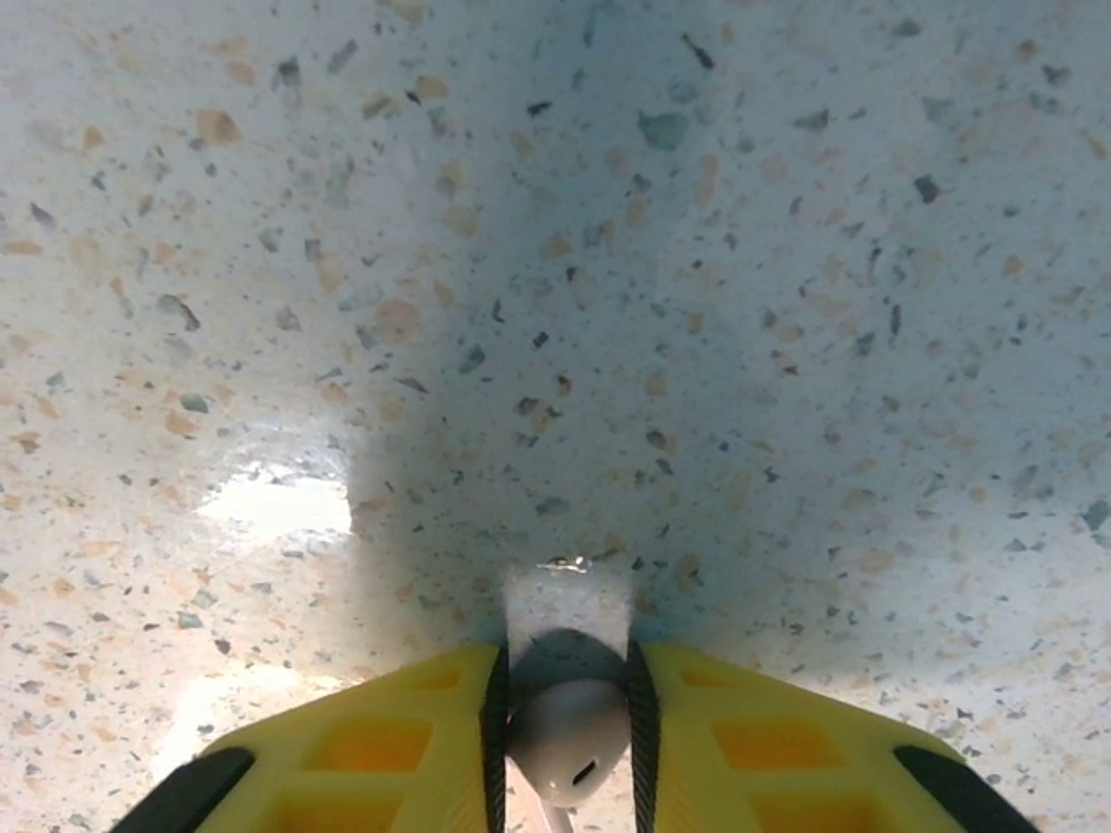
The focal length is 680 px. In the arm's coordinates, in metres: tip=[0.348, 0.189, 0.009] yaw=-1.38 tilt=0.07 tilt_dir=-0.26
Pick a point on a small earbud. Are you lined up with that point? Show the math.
Small earbud: at (568, 736)
Where the gripper would land: (568, 675)
Error right in the image: about 0.000 m
Error up in the image: about -0.005 m
Image right, in the arm's axes = (cos(yaw), sin(yaw)) = (cos(-1.38), sin(-1.38)) = (0.190, -0.982)
Image up, in the arm's axes = (-sin(yaw), cos(yaw)) = (0.982, 0.190)
Move = error right * image right + error up * image up = 0.000 * (0.190, -0.982) + (-0.005) * (0.982, 0.190) = (-0.005, -0.001) m
Target = tip + move = (0.348, 0.189) + (-0.005, -0.001) = (0.343, 0.188) m
Distance to move = sqrt((-0.005)^2 + (-0.001)^2) = 0.005 m
Lined up (within 0.02 m)? 0.005 < 0.02, so yes
